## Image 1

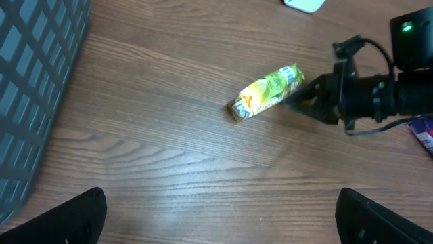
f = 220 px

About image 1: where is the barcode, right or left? right
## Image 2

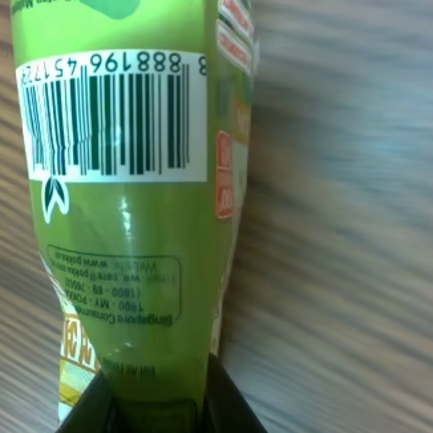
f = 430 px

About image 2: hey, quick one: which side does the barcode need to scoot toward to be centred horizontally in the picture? right
